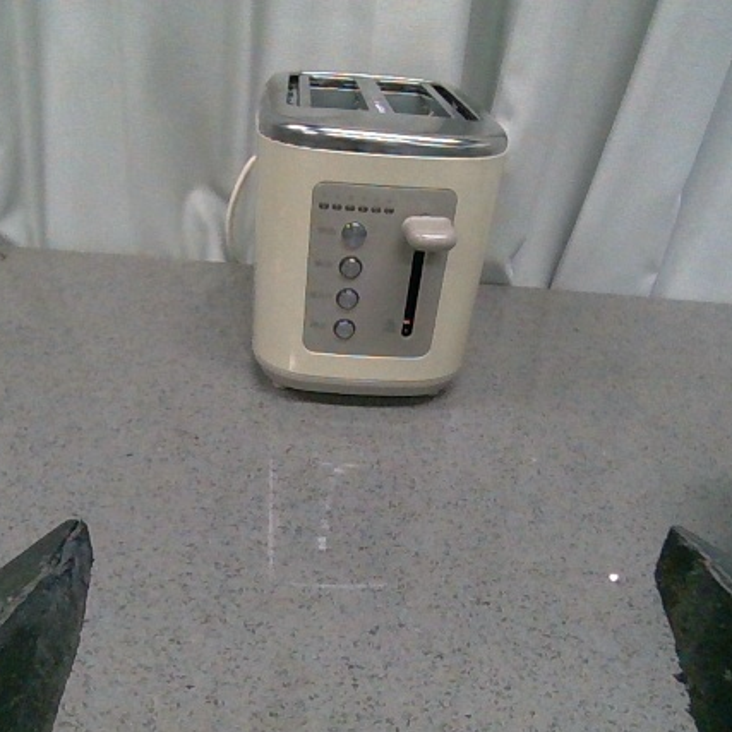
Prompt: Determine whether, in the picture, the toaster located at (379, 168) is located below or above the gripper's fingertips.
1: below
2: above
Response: 2

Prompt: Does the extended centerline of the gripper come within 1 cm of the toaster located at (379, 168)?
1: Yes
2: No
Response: 2

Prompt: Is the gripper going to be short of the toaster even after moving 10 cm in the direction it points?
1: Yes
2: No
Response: 1

